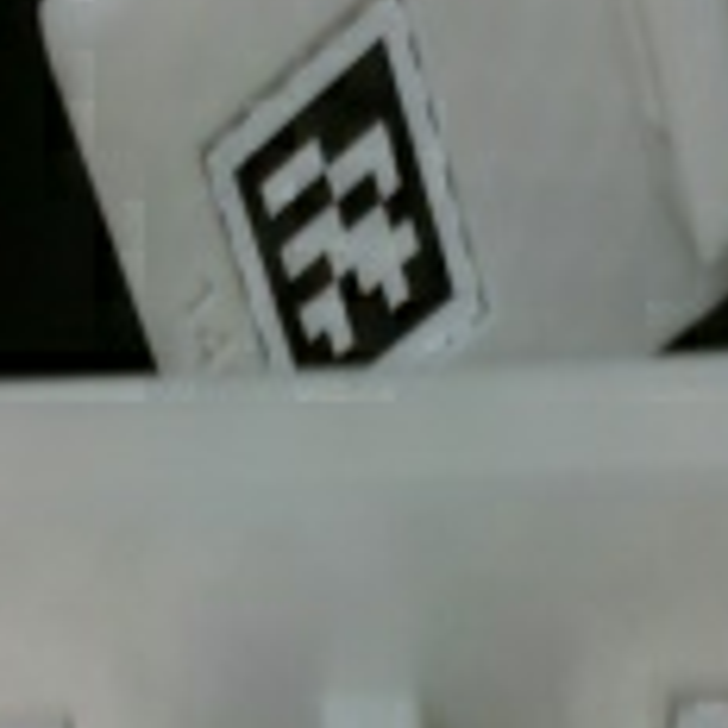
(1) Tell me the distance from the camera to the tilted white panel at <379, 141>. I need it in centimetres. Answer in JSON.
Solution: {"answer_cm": 11.7}
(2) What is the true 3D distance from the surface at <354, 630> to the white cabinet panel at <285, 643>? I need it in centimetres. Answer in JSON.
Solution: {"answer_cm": 0.5}
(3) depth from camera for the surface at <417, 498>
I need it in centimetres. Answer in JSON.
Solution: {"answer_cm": 7.3}
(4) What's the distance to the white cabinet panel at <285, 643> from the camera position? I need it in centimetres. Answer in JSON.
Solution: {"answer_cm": 7.5}
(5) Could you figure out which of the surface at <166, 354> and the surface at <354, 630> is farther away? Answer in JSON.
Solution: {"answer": "surface at <166, 354>"}
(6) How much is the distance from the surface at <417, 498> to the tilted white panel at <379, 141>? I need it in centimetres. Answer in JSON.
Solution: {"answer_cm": 4.8}
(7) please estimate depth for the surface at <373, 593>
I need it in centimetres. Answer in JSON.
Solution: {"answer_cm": 7.4}
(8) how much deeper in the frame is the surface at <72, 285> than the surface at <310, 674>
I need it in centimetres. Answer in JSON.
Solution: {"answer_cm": 5.9}
